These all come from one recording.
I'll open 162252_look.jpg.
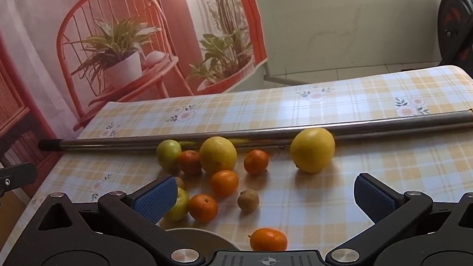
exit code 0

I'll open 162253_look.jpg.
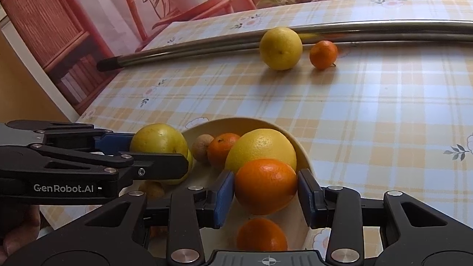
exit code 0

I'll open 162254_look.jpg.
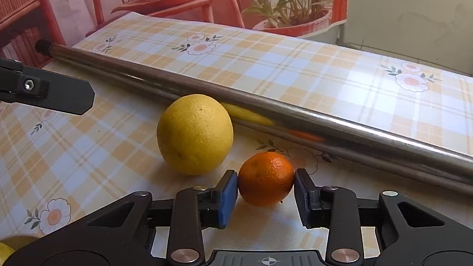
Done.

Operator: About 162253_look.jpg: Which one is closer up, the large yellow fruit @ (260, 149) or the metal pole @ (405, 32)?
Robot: Should be the large yellow fruit.
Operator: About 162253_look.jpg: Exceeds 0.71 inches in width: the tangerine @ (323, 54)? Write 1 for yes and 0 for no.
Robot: 1
